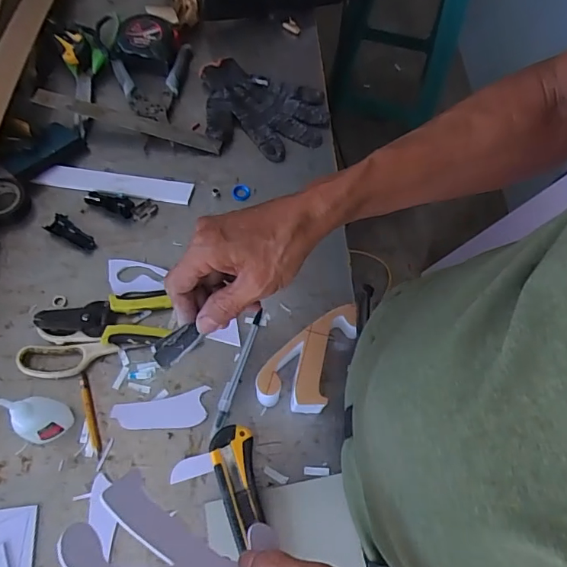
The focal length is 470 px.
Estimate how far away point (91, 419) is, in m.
0.473
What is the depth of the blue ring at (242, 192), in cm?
61.1
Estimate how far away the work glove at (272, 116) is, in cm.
66.1
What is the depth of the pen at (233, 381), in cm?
50.5
